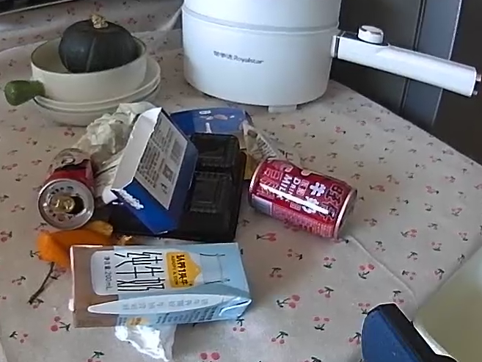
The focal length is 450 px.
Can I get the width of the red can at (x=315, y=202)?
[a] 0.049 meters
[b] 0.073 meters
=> [a] 0.049 meters
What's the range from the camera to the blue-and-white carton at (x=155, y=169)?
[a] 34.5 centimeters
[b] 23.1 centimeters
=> [a] 34.5 centimeters
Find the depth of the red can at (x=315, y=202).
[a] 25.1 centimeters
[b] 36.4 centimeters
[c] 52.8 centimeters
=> [b] 36.4 centimeters
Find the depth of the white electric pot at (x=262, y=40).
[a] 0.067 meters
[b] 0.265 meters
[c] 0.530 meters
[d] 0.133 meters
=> [c] 0.530 meters
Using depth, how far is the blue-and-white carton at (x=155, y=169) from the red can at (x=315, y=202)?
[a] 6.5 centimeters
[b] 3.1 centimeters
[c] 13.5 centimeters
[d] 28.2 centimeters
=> [c] 13.5 centimeters
